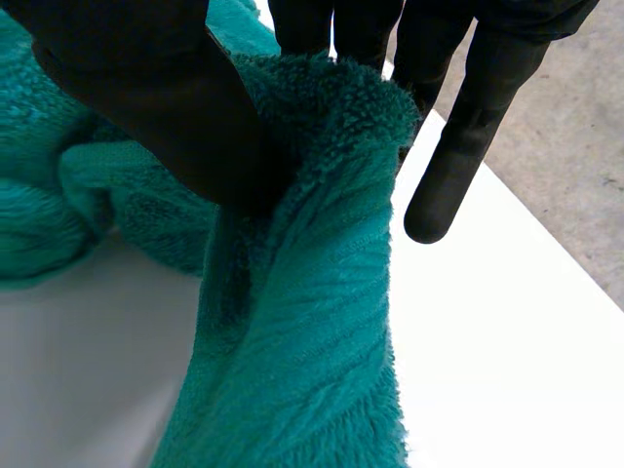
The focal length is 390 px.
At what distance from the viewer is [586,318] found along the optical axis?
455 mm

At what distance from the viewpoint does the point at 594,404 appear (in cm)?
32.7

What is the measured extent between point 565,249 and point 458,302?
432 millimetres

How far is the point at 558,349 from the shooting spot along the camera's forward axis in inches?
13.77

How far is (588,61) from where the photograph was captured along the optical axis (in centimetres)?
51.7

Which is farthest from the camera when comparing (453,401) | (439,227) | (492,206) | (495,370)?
(492,206)

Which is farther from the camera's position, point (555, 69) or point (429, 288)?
point (555, 69)

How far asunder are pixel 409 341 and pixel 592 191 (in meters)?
0.507

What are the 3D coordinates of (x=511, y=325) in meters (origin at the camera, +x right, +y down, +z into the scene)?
(0.171, 0.080, 0.322)

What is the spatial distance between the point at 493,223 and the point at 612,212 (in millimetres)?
250

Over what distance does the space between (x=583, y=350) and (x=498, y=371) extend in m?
0.189

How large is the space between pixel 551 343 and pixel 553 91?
386mm

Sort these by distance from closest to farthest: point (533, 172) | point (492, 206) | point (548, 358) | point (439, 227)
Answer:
point (439, 227)
point (548, 358)
point (492, 206)
point (533, 172)

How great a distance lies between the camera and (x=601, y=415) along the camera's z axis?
1.056ft

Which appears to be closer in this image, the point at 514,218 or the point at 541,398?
the point at 541,398

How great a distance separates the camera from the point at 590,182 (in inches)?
22.11

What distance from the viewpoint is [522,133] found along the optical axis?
1.919 feet

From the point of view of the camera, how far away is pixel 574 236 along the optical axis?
596 millimetres

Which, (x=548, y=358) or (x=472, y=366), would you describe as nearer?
(x=472, y=366)

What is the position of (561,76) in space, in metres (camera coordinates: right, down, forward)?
(0.357, -0.218, 0.537)

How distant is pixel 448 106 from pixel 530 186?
0.183m

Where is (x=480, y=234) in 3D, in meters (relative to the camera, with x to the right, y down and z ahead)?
(0.181, 0.004, 0.405)

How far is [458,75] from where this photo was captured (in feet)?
1.975
